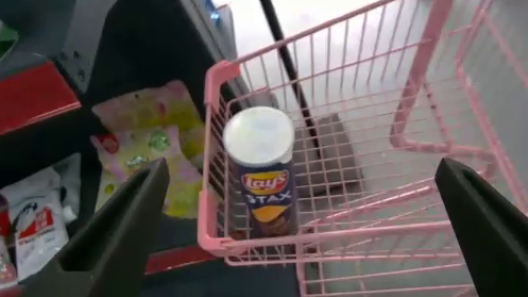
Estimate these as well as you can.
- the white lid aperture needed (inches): 2.7
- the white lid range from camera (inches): 13.5
